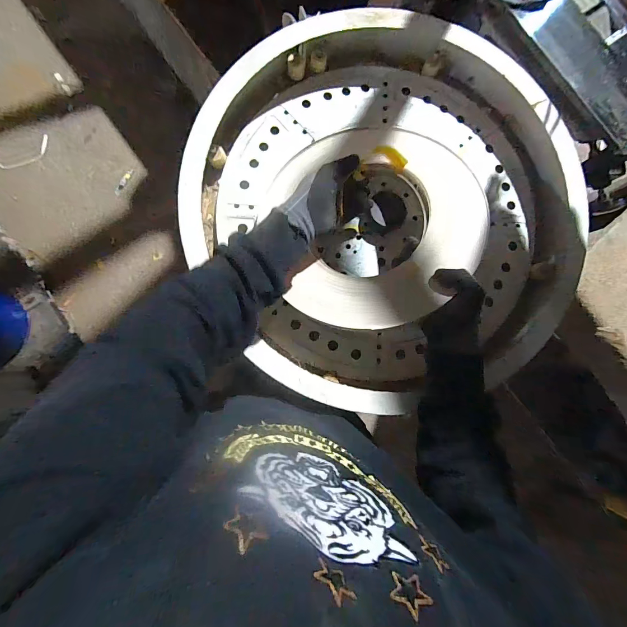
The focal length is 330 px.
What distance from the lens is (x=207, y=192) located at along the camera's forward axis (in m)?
0.603

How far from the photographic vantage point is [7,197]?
144.5 cm

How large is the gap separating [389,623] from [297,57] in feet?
2.396

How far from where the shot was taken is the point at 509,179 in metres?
0.602

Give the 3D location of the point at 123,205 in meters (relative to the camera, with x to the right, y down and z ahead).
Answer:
(-0.834, -0.482, 1.492)

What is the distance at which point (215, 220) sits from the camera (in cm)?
59.7

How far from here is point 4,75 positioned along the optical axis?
147.6 cm

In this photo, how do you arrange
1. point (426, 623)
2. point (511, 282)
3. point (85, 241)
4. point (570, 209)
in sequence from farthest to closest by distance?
point (85, 241) → point (511, 282) → point (570, 209) → point (426, 623)

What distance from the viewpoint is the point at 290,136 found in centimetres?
59.4

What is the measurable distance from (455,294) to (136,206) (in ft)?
5.007

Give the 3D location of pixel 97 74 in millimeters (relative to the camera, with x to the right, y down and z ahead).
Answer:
(-951, -1057, 1472)

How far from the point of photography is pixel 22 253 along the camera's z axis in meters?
1.352

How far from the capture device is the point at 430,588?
221 millimetres

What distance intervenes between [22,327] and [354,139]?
4.625 ft

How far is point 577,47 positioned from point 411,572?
2.991 ft

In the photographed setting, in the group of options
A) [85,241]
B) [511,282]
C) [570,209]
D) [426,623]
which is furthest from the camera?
[85,241]

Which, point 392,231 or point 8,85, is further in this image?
point 8,85

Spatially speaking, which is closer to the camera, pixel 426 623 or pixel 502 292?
pixel 426 623

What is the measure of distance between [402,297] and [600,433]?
1.607 meters

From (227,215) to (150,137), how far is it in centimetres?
123.1

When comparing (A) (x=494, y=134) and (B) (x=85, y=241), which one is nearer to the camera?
(A) (x=494, y=134)

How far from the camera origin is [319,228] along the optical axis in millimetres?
457

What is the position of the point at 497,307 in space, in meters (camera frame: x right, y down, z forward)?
(0.347, -0.013, 0.608)
